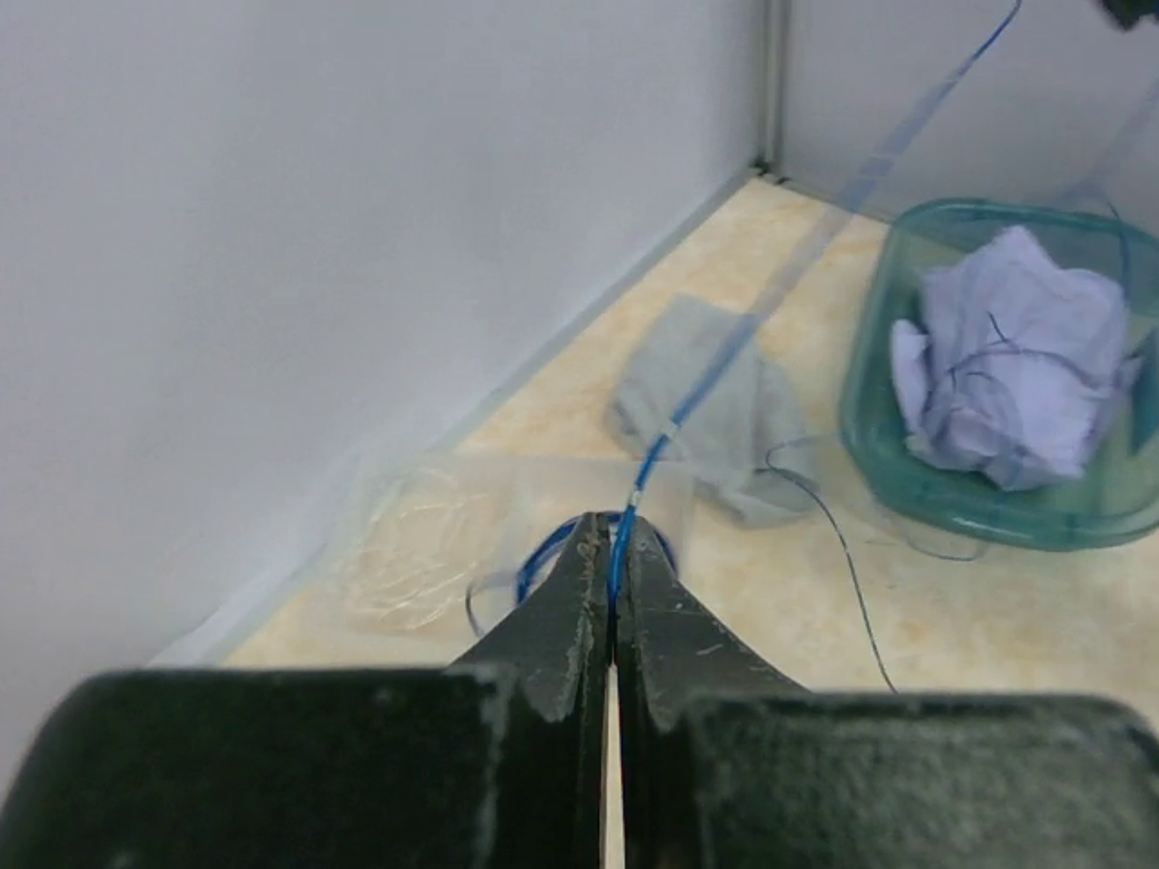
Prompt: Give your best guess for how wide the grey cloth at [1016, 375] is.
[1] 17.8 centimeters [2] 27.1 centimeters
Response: 1

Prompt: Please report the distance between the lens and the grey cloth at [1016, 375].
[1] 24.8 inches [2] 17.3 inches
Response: 1

